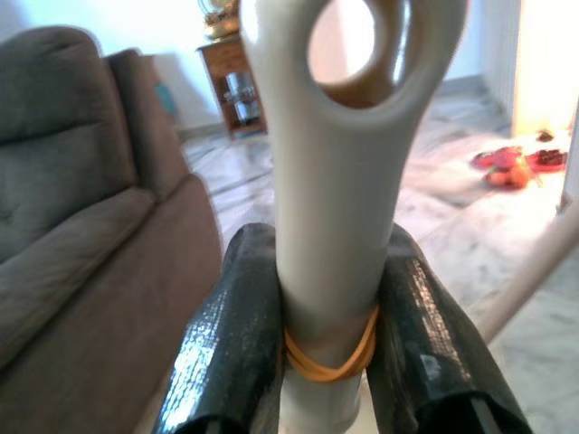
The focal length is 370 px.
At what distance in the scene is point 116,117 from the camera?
2.924ft

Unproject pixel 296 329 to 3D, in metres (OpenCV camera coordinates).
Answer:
(0.001, 0.022, 0.071)

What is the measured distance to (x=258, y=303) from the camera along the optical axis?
0.06 metres

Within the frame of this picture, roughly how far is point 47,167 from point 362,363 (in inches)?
40.09

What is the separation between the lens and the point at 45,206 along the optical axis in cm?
90.0

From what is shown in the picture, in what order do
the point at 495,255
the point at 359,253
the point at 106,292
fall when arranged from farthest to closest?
the point at 495,255 > the point at 106,292 > the point at 359,253

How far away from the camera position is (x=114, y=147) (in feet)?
2.92

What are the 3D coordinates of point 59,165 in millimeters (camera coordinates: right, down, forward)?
(-553, -116, 869)

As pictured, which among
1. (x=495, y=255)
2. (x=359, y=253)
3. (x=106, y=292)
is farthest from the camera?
(x=495, y=255)

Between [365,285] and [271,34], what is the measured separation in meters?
0.05

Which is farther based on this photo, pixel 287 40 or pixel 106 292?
pixel 106 292

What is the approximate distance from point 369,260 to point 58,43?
1.02 m

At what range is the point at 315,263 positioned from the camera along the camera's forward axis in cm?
6.2

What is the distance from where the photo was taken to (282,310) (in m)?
0.07

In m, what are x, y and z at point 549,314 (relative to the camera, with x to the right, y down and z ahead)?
(0.666, 0.258, 0.955)

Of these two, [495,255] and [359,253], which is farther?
[495,255]

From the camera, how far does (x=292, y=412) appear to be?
0.09 m

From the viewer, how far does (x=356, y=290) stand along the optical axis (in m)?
0.06

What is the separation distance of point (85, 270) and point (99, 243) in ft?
0.21

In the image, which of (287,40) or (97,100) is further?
(97,100)

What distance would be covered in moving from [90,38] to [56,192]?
37.6 cm

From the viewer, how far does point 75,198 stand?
88.1cm

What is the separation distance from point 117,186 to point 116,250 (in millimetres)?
167
